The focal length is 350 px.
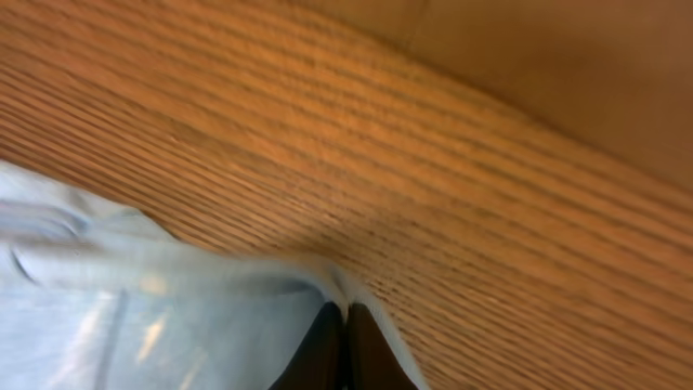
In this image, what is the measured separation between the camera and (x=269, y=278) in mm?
113

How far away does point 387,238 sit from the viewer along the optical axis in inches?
4.99

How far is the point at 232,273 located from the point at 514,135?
0.411 ft

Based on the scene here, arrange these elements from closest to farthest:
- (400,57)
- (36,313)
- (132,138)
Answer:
(36,313), (132,138), (400,57)

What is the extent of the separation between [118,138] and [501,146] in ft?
0.489

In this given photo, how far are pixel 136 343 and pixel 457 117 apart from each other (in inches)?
5.54

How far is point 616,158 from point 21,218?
225mm

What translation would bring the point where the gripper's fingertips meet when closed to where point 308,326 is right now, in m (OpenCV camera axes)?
(-0.011, 0.006, 0.014)

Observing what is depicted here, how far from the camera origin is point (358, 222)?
12.7cm

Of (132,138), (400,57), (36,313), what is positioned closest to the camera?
(36,313)

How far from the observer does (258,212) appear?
0.406 feet

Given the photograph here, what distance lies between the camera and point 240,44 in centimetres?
14.6

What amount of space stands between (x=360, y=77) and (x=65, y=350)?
0.450ft

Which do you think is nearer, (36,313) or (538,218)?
(36,313)

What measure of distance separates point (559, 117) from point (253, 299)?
0.469ft

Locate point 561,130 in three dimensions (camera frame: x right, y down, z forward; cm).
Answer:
(9.6, -2.8, 15.3)

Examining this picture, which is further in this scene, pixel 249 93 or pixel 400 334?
pixel 249 93

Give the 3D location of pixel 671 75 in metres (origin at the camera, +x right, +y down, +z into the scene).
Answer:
(0.106, -0.038, 0.113)

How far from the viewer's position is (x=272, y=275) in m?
0.113

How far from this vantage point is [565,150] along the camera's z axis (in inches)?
5.91

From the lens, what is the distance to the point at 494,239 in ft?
0.433

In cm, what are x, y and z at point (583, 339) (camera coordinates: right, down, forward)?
(8.5, 5.2, 12.4)

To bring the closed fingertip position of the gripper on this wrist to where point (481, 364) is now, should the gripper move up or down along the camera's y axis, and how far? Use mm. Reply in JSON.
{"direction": "down", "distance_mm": 22}

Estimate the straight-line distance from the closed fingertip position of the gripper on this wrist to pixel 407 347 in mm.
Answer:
33

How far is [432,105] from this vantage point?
5.85 inches

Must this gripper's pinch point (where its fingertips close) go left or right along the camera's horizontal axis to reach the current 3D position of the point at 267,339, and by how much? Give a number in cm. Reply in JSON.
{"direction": "left", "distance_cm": 2.3}
